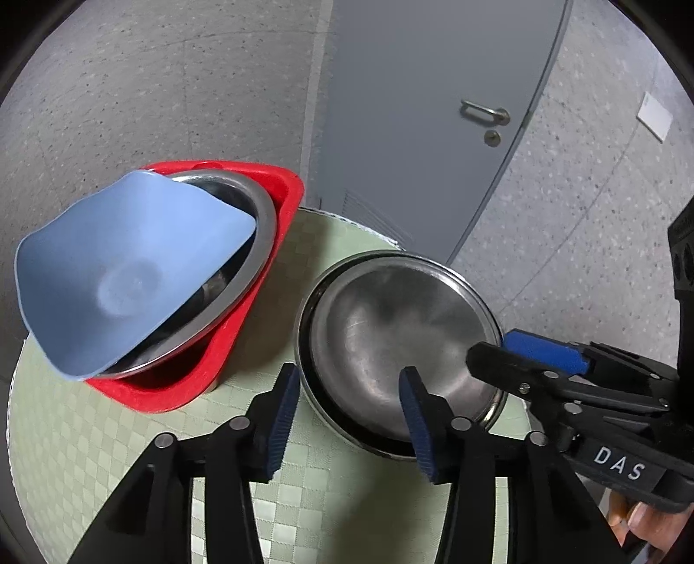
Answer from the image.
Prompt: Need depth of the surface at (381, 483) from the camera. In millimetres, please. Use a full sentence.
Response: The picture puts the surface at (381, 483) at a depth of 148 mm.

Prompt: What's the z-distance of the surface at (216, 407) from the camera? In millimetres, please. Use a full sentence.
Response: The camera sees the surface at (216, 407) at a depth of 163 mm.

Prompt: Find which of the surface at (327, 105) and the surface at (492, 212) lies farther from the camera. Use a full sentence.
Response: For the surface at (327, 105) versus the surface at (492, 212), the deeper object is the surface at (327, 105).

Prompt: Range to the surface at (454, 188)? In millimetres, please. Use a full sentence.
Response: The z-distance from the camera to the surface at (454, 188) is 643 mm.

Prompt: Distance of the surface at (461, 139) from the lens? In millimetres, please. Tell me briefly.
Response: The depth at the surface at (461, 139) is 543 mm.

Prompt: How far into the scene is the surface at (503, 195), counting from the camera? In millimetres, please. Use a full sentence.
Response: From the viewpoint of this photo, the surface at (503, 195) is 535 mm away.

